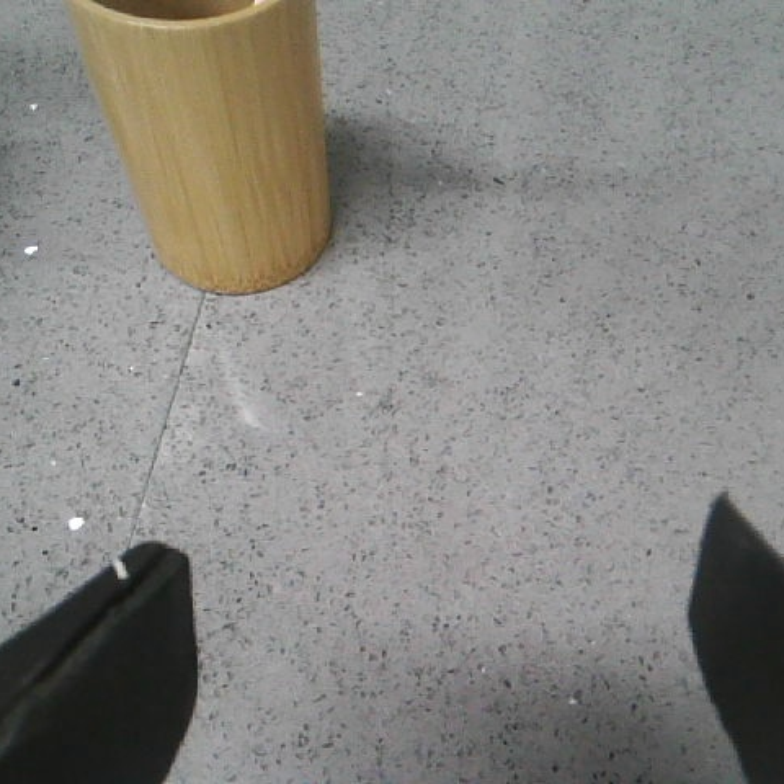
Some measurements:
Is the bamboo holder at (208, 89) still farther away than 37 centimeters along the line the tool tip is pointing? Nope.
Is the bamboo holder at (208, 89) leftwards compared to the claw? Yep.
